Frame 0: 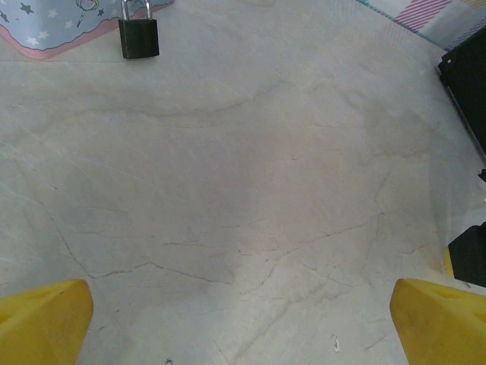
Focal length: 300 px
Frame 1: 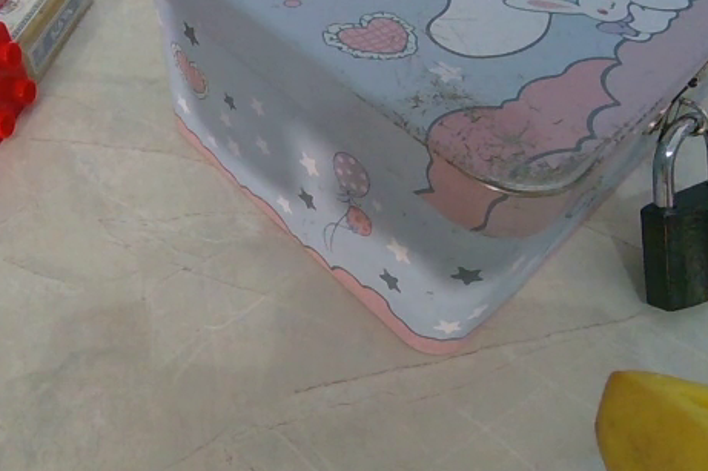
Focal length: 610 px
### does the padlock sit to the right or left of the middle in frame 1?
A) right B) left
A

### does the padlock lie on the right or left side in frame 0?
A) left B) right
A

